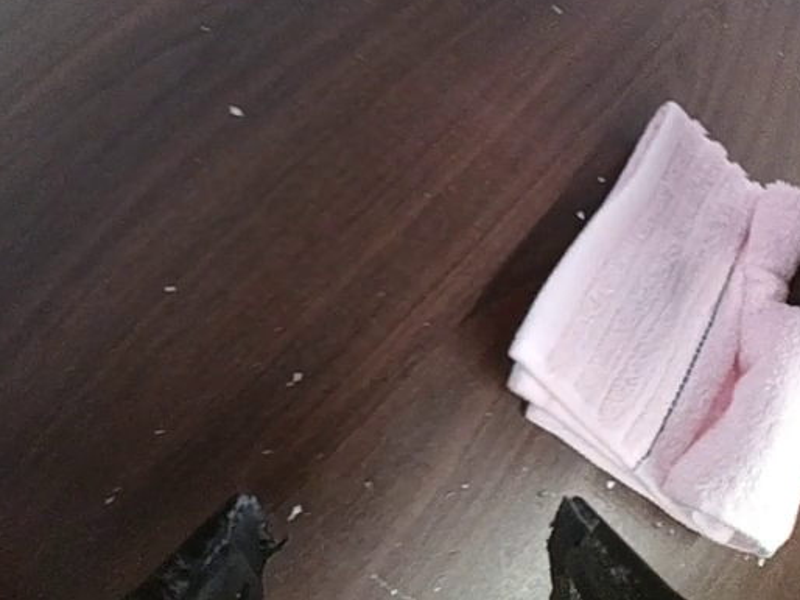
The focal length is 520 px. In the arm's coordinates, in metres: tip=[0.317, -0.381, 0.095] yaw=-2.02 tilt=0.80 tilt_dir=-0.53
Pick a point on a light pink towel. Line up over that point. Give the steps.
Light pink towel: pixel (663, 356)
Going straight down, the gripper lands at: (384, 493)
Offset right in the picture ~ 0.104 m
Offset up in the picture ~ 0.046 m
Picture right, in the arm's axes = (cos(yaw), sin(yaw)) = (cos(-2.02), sin(-2.02)) = (-0.434, -0.901)
Picture up, in the arm's axes = (-sin(yaw), cos(yaw)) = (0.901, -0.434)
Move = offset right * picture right + offset up * picture up = 0.104 * (-0.434, -0.901) + 0.046 * (0.901, -0.434) = (-0.004, -0.114) m
Goal = tip + move = (0.317, -0.381) + (-0.004, -0.114) = (0.313, -0.495) m
Length of the move = sqrt((-0.004)**2 + (-0.114)**2) = 0.114 m
Lined up to begin with (within 0.02 m)? 0.114 >= 0.02, so no
